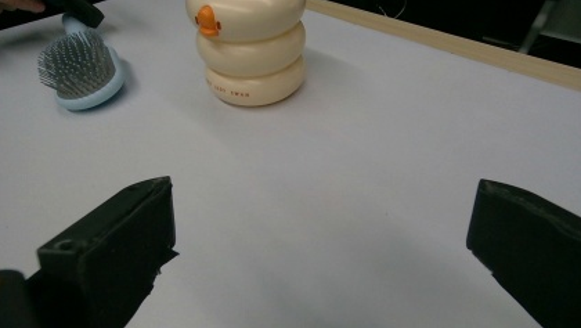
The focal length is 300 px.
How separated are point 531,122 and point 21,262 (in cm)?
41.2

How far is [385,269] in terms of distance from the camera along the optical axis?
182 millimetres

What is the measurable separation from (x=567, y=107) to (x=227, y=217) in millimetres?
324

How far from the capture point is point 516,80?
310 millimetres

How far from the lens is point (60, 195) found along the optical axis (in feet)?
0.759

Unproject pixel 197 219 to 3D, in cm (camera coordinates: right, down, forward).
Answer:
(-6.6, 3.9, 21.2)

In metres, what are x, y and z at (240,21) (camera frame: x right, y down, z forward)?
(-0.039, -0.110, 0.230)

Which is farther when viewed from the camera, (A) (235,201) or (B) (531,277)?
(A) (235,201)

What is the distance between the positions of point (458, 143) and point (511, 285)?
0.663 feet

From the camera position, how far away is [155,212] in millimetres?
72

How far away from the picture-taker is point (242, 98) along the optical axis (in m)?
0.281

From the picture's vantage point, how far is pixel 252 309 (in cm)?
17.0

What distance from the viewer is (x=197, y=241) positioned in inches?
7.88

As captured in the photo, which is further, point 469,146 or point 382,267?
point 469,146

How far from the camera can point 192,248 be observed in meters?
0.197

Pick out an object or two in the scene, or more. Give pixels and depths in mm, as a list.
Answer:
- cream ringed pot [249, 44]: 246 mm
- brush [82, 71]: 312 mm

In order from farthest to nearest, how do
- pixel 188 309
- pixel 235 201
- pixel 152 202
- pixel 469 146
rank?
1. pixel 469 146
2. pixel 235 201
3. pixel 188 309
4. pixel 152 202

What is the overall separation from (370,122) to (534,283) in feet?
0.705
